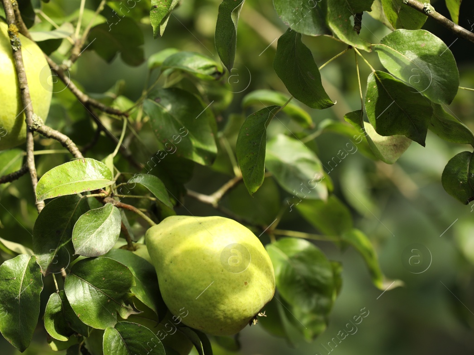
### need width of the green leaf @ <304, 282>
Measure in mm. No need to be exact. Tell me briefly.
The green leaf @ <304, 282>: about 38 mm.

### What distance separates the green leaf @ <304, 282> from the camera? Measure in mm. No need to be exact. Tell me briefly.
It's roughly 489 mm from the lens.

